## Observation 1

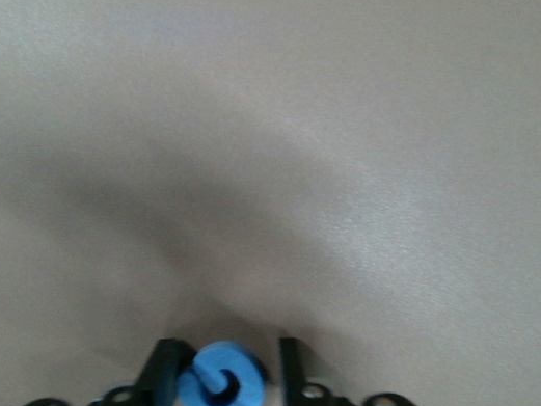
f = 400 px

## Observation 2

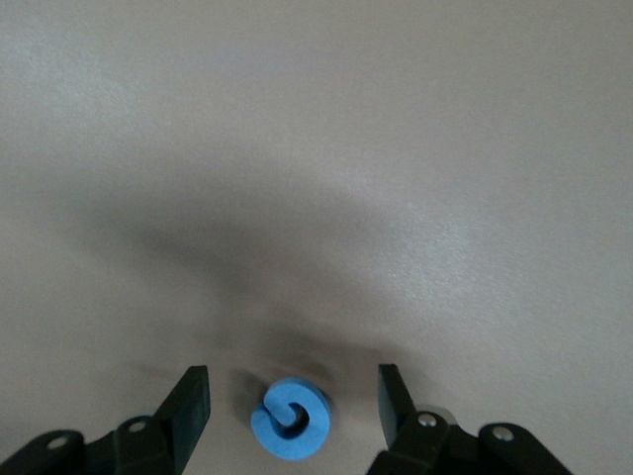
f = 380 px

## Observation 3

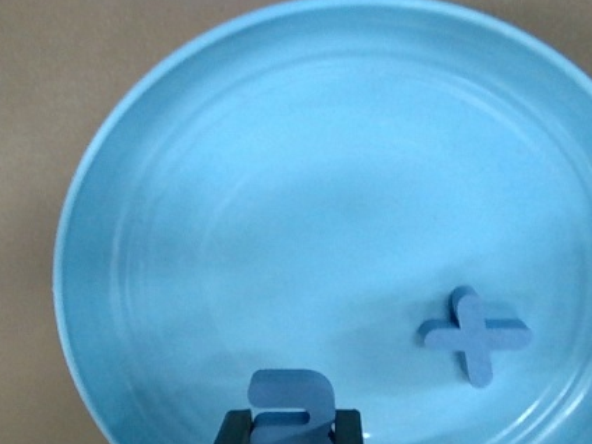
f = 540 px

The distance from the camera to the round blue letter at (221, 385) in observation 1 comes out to 5.6 inches.
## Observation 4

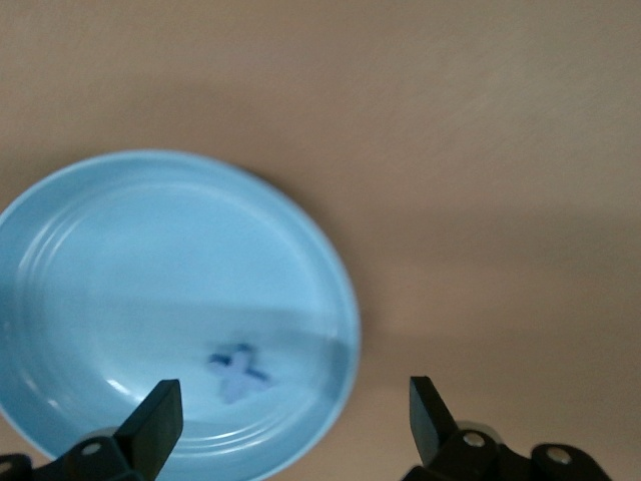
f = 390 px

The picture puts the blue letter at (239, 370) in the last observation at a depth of 8.7 inches.
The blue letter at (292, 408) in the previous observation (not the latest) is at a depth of 6.0 inches.
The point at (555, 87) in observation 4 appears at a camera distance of 7.8 inches.
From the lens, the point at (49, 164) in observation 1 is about 5.8 inches away.
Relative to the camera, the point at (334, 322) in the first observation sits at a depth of 5.8 inches.
